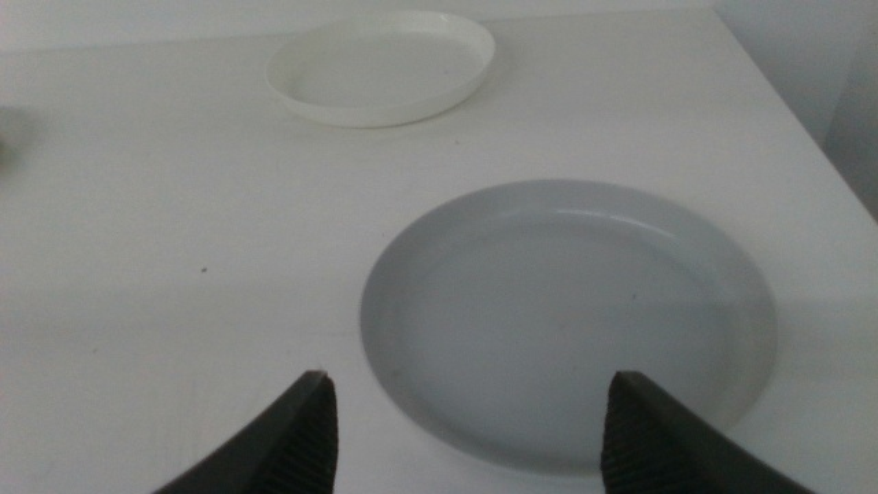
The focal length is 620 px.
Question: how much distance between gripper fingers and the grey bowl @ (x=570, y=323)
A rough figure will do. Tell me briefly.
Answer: Close to 0.18 m.

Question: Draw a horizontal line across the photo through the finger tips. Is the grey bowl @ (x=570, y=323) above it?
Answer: Yes.

